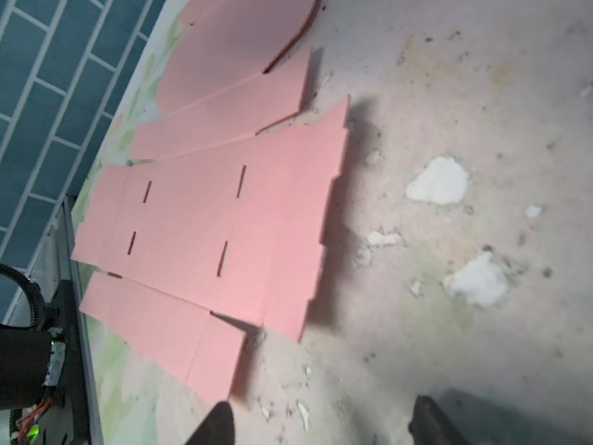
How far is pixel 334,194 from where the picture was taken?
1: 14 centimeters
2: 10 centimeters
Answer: 1
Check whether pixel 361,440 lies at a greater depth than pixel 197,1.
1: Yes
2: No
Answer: 2
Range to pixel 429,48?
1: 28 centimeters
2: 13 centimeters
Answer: 2
